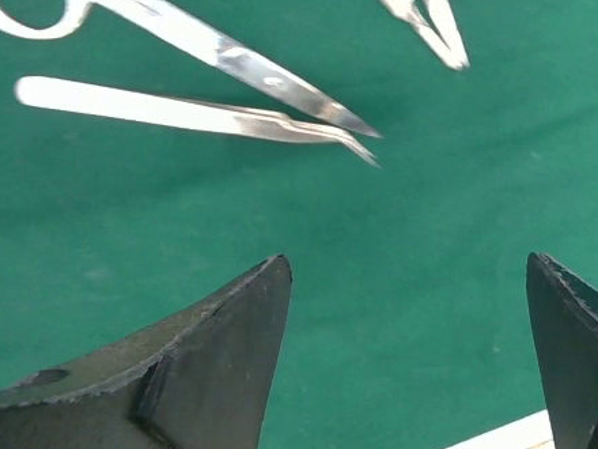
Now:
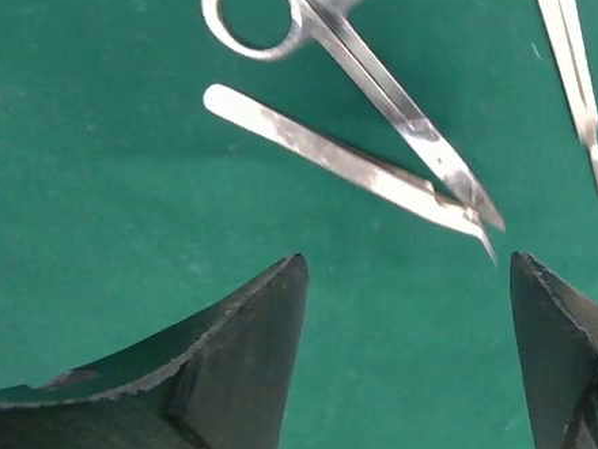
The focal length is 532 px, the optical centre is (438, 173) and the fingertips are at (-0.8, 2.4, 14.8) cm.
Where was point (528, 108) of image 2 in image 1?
[331, 3]
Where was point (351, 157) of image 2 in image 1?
[190, 108]
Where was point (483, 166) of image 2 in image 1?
[317, 75]
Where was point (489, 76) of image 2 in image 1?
out of view
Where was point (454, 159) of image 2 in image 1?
[284, 75]
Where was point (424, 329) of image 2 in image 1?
[351, 269]
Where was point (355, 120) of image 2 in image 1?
[175, 70]
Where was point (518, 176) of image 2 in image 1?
[357, 74]
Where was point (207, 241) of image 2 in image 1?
[91, 241]
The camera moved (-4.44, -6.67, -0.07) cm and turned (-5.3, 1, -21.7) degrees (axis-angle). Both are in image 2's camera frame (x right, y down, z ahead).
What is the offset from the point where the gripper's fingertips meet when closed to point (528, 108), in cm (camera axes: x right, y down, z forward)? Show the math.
Same point in image 1: (331, 3)
Lens distortion: small
Without the rotation = (331, 3) rotated by (5.3, -1, 21.7) degrees = (400, -83)
Disparity in y = -83 - 108 = -191 px
Pixels from centre = -83 - 173 = -256 px
Depth = (focal length · move down - pixels from centre · move ahead) / disparity = (532 · (-6.67) - (-256) · (-0.07)) / (-191) = (-3548.44 - 17.92) / (-191) = -3566.36 / (-191) = 18.7 cm
Right of the camera = (x - centre x) · depth / focal length = (528 - 438) · 18.7 / 532 = 3.2 cm
Down from the camera = (y - centre y) · depth / focal length = (108 - 173) · 18.7 / 532 = -2.3 cm
From the fingertips = (right, down, depth) - fingertips = (3.2, -2.3, 18.7) - (-0.8, 2.4, 14.8) = (4.0, -4.7, 3.9) cm
If I closed now, would that point be between the fingertips? no
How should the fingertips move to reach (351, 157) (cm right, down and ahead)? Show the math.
Same point in image 1: (190, 108)
Lens distortion: small
Without the rotation = (190, 108) rotated by (5.3, -1, 21.7) degrees = (225, -35)
Disparity in y = -35 - 157 = -192 px
Pixels from centre = -35 - 173 = -208 px
Depth = (focal length · move down - pixels from centre · move ahead) / disparity = (532 · (-6.67) - (-208) · (-0.07)) / (-192) = (-3548.44 - 14.56) / (-192) = -3563 / (-192) = 18.6 cm
Right of the camera = (x - centre x) · depth / focal length = (351 - 438) · 18.6 / 532 = -3.0 cm
Down from the camera = (y - centre y) · depth / focal length = (157 - 173) · 18.6 / 532 = -0.6 cm
From the fingertips = (right, down, depth) - fingertips = (-3.0, -0.6, 18.6) - (-0.8, 2.4, 14.8) = (-2.2, -3.0, 3.8) cm
If I closed now, would that point be between the fingertips? no
